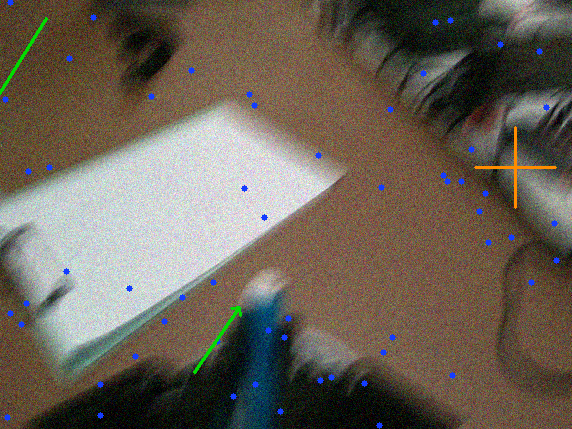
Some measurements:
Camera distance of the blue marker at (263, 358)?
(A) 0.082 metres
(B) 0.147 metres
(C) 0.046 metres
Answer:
(B)
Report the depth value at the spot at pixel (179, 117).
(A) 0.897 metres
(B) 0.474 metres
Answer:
(B)
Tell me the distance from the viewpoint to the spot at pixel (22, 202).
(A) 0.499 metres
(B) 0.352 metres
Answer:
(B)
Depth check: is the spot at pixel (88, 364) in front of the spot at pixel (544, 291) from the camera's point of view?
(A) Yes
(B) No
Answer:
(A)
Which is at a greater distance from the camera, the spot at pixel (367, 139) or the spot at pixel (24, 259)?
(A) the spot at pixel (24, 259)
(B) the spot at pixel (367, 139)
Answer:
(B)
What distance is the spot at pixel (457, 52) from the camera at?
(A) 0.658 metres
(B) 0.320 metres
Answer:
(A)
